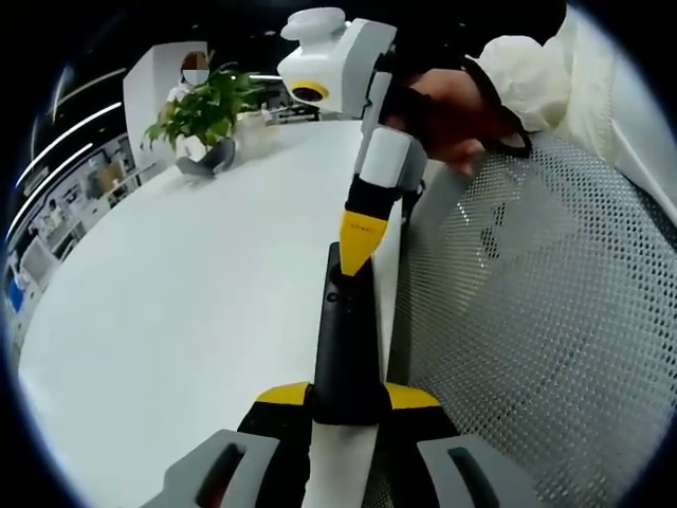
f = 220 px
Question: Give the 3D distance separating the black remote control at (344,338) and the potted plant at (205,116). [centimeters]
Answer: 65.8 cm

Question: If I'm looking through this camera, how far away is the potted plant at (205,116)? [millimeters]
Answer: 399 mm

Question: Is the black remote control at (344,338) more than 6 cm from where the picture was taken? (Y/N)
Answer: Y

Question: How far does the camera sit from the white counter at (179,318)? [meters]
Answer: 0.159 m

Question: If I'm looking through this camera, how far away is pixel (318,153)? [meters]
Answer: 0.502 m

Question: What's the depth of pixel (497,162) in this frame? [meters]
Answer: 0.128 m

